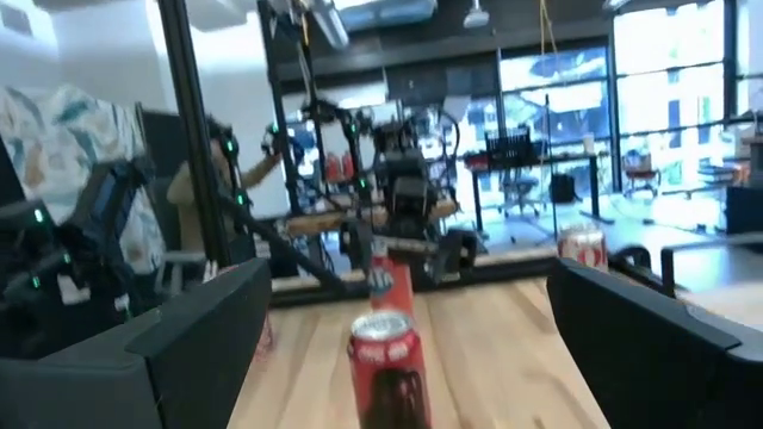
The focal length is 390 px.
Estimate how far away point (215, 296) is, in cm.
7.9
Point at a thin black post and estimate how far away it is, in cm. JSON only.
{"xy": [212, 234], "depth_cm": 85.0}
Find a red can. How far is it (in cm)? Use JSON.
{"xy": [385, 353], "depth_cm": 31.4}
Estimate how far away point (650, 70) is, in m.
4.223
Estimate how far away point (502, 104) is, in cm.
439.1
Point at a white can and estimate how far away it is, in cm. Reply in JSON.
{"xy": [581, 243], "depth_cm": 56.8}
